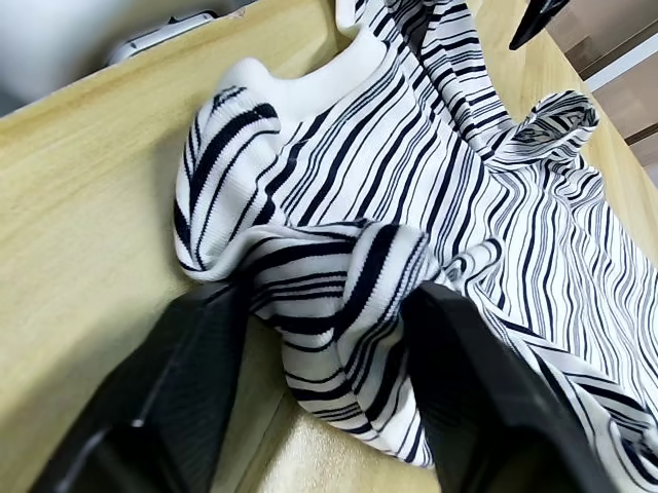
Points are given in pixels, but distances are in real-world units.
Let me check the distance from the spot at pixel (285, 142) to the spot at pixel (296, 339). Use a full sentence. distance from the spot at pixel (285, 142) to the spot at pixel (296, 339) is roughly 74 mm
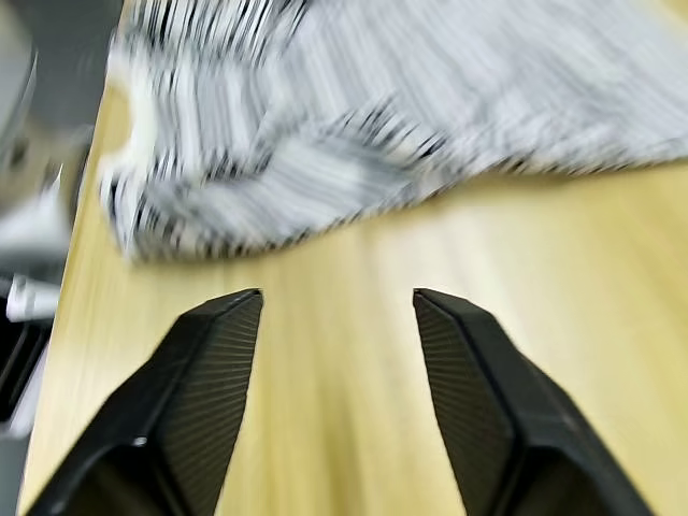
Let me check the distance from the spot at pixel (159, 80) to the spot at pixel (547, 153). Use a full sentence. distance from the spot at pixel (159, 80) to the spot at pixel (547, 153) is roughly 287 mm
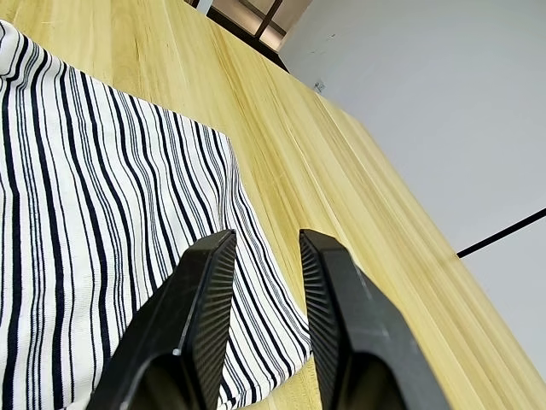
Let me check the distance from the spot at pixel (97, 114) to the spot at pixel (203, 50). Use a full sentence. distance from the spot at pixel (97, 114) to the spot at pixel (203, 50) is roughly 282 mm
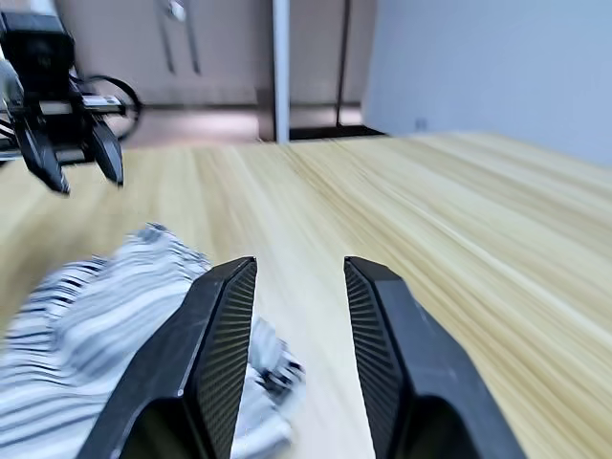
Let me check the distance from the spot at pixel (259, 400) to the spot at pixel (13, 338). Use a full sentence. distance from the spot at pixel (259, 400) to the spot at pixel (13, 338) is roughly 191 mm
